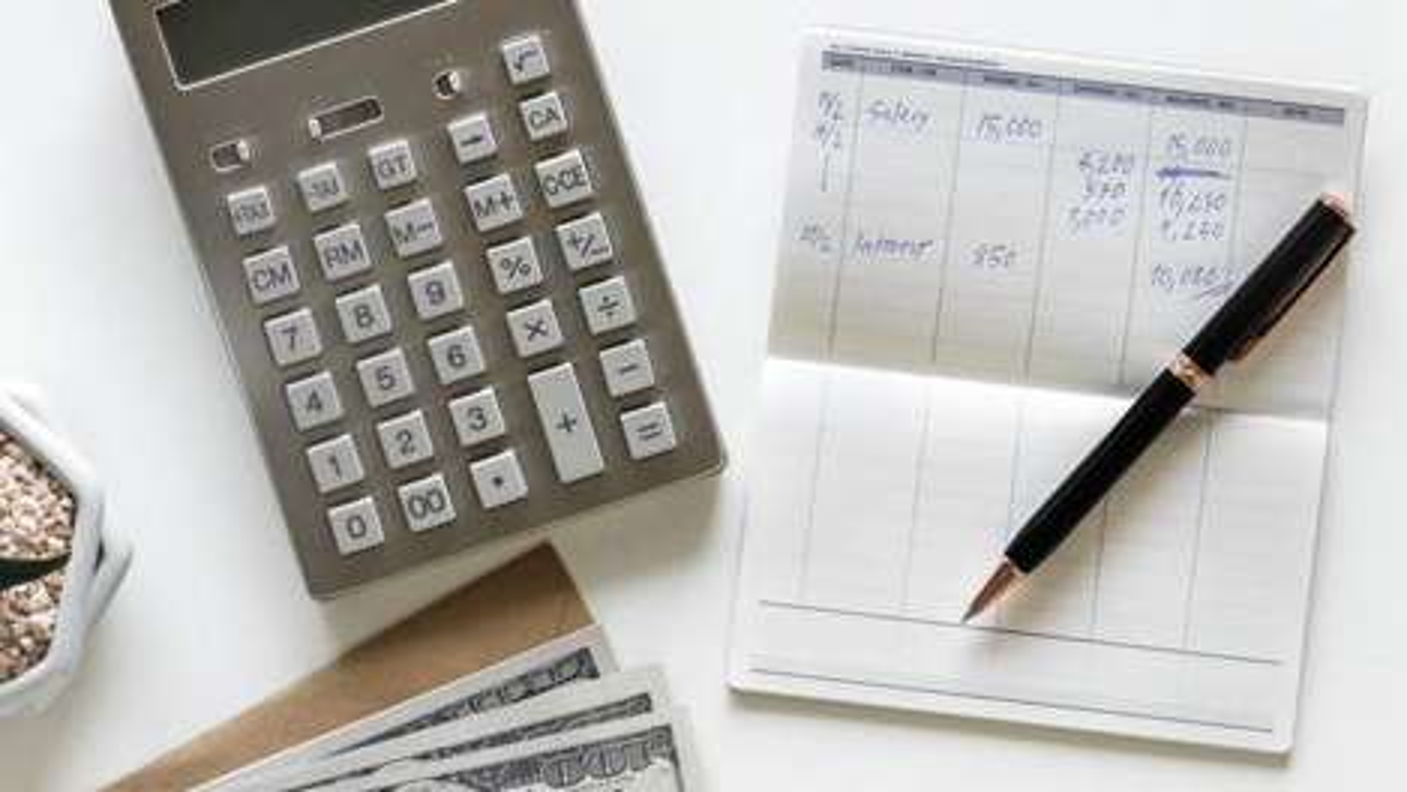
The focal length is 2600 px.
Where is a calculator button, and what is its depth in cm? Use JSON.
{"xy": [568, 424], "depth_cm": 63.2}
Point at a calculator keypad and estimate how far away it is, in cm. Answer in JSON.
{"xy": [463, 322], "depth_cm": 63.2}
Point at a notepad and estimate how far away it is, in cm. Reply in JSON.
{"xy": [1021, 373], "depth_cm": 65.5}
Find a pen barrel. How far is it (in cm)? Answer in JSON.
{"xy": [1099, 472], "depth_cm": 64.4}
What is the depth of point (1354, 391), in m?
0.653
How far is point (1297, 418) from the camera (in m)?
0.652
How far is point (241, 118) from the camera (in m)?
0.629
